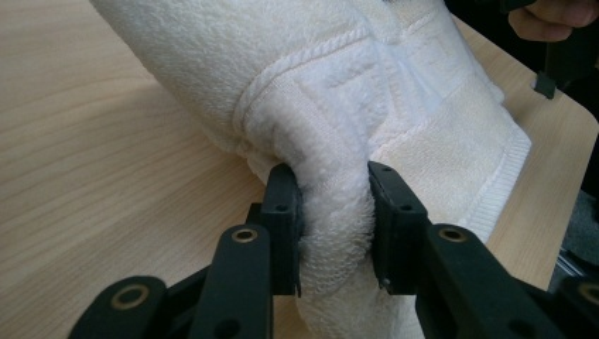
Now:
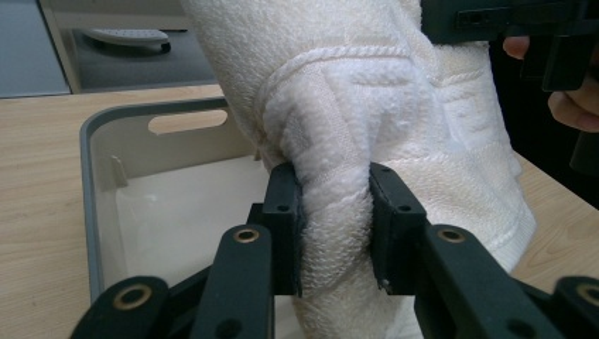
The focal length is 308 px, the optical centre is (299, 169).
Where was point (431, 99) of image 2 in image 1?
moved
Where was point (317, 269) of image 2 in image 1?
moved
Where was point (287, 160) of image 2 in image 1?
moved
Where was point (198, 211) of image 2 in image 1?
out of view
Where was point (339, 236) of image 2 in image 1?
moved
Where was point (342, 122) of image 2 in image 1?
moved
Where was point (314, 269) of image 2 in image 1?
moved
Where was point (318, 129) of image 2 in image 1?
moved
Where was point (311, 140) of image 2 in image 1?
moved
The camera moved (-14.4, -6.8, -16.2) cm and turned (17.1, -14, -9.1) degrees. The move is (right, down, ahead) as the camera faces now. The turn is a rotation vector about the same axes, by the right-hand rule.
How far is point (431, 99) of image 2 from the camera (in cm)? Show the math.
In image 1: it moved, so can't triangulate
Depth ≈ 12.7 cm
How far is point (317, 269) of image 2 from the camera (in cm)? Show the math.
In image 1: it moved, so can't triangulate
Depth ≈ 8.7 cm
